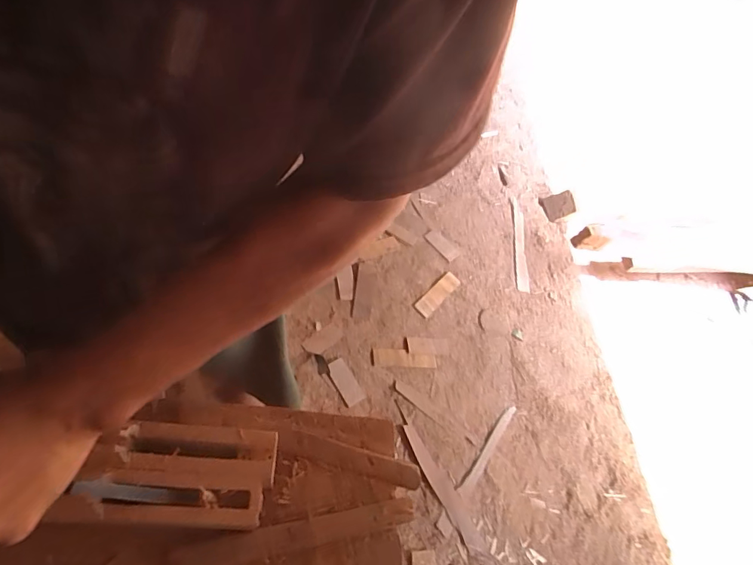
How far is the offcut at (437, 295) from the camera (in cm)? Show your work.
Edge pixels: (455, 276), (419, 313)
Actual size ≈ 16.6 cm
Size in the image = √((455 − 419)² + (313 − 276)²) = 52 px
Focal length ≈ 460 px
Depth = focal length × actual size / size in the image = 460 × 16.6 / 52 = 146.8 cm
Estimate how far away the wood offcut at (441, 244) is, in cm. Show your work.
Edge pixels: (427, 232), (456, 258)
Actual size ≈ 13.4 cm
Size in the image = √((456 − 427)² + (258 − 232)²) = 39 px
Depth = focal length × actual size / size in the image = 460 × 13.4 / 39 = 158.1 cm
